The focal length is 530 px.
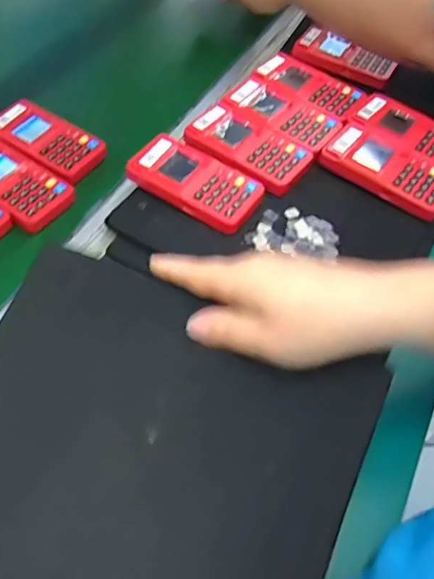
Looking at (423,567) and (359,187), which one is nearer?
(423,567)

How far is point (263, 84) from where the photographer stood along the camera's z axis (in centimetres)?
56.4

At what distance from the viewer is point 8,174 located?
50.7cm

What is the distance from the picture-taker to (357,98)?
558 mm

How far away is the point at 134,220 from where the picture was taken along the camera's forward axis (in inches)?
19.03

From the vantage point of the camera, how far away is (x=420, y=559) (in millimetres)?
268

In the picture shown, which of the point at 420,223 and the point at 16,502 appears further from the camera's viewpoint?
the point at 420,223

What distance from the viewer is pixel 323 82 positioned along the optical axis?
0.581 metres

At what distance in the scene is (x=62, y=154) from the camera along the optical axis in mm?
533

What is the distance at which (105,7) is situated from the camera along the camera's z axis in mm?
1348

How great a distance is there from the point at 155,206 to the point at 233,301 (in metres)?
0.204

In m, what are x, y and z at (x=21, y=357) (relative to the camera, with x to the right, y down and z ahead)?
(-0.136, 0.047, 0.364)

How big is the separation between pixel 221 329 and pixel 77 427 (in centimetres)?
13.4

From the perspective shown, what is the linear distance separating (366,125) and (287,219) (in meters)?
0.137

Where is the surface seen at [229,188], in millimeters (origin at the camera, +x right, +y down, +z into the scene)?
(10, -92, 484)

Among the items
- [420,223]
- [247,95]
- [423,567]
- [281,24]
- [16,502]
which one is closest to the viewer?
[423,567]

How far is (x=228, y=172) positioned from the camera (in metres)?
0.493

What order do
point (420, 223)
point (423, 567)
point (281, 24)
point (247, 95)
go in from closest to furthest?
point (423, 567) < point (420, 223) < point (247, 95) < point (281, 24)

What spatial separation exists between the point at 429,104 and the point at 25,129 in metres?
0.446

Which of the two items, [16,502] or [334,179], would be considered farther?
[334,179]

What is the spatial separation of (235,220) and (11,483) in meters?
0.271

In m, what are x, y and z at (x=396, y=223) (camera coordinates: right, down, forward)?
(0.162, -0.060, 0.496)

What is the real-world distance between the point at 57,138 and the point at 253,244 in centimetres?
24.1
